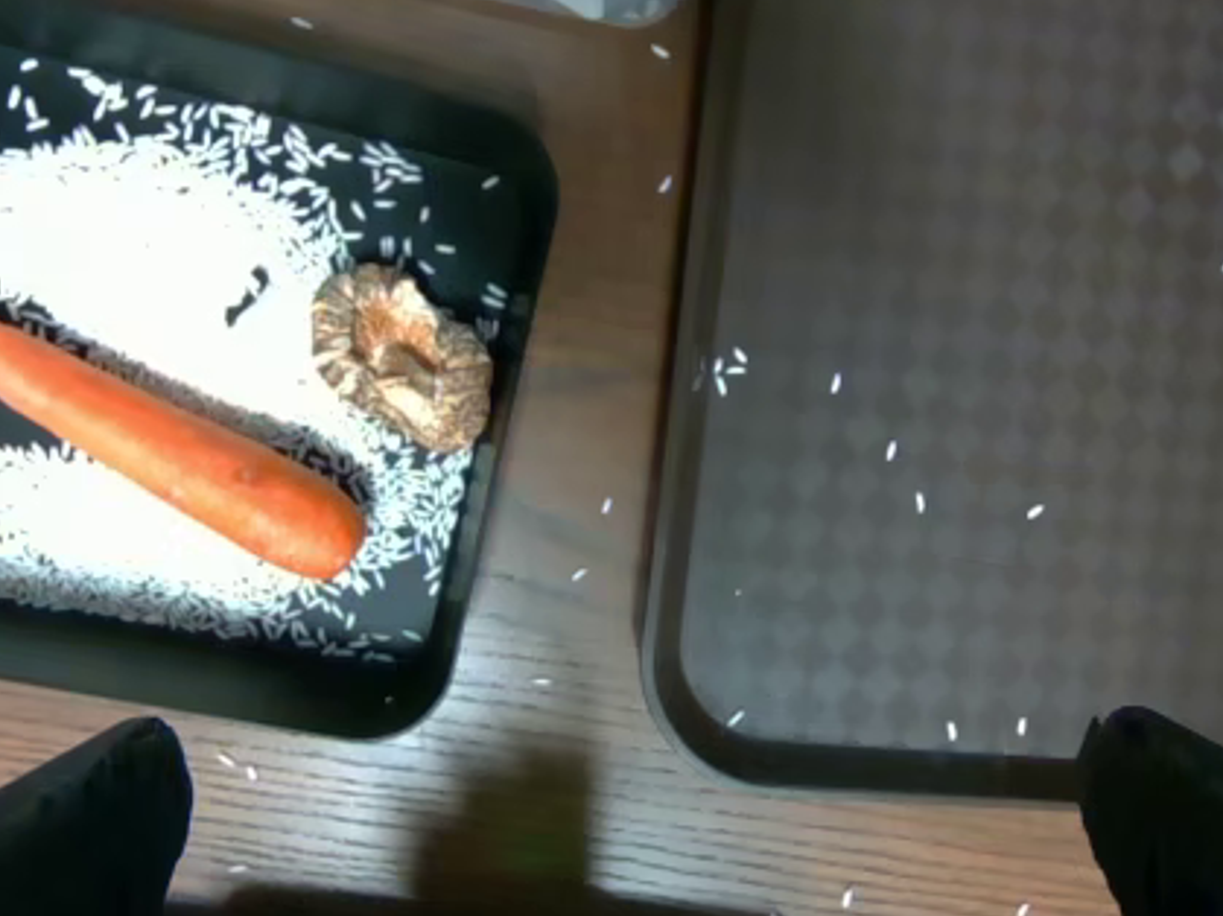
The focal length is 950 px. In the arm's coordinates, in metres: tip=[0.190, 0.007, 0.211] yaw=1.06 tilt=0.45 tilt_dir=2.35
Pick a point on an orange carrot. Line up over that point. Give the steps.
Orange carrot: at (211, 471)
Where the gripper would land: (546, 510)
Error right in the image ≈ -0.098 m
Error up in the image ≈ 0.015 m
Image right, in the arm's axes = (cos(yaw), sin(yaw)) = (cos(1.06), sin(1.06)) = (0.489, 0.872)
Image up, in the arm's axes = (-sin(yaw), cos(yaw)) = (-0.872, 0.489)
Move = error right · image right + error up · image up = -0.098 · (0.489, 0.872) + 0.015 · (-0.872, 0.489) = (-0.061, -0.078) m
Goal = tip + move = (0.190, 0.007) + (-0.061, -0.078) = (0.129, -0.071) m
Distance to move = √((-0.061)² + (-0.078)²) = 0.099 m
Lined up already (within 0.02 m)? 0.099 ≥ 0.02, so no
